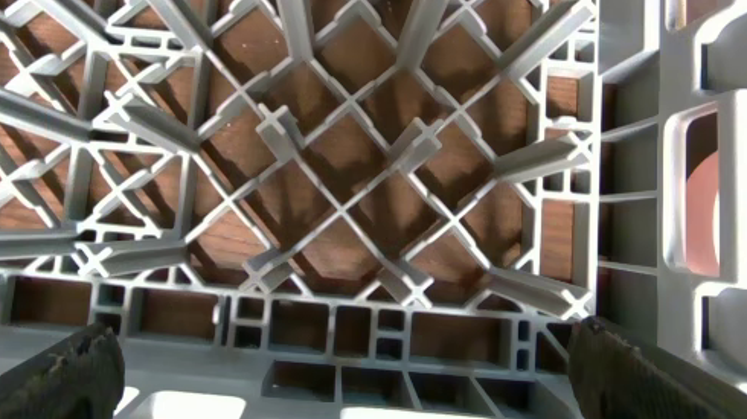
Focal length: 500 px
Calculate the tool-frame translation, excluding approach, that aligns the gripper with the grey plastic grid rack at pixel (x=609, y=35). right: 13.4 cm and up: 2.5 cm
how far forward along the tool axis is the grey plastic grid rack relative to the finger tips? 17.9 cm
